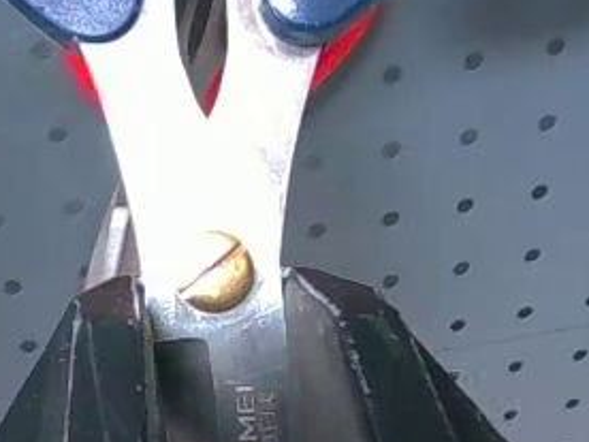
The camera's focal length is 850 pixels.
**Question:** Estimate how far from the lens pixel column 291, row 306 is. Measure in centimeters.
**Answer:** approx. 9.9 centimeters

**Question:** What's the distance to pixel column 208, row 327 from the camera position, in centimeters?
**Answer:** approx. 9.9 centimeters

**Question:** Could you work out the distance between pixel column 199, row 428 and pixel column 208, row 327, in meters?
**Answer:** approx. 0.013 meters

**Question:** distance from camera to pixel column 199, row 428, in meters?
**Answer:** approx. 0.101 meters

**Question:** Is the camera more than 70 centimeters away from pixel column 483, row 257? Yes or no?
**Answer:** no

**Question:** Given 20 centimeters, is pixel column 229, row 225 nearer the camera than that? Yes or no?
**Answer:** yes

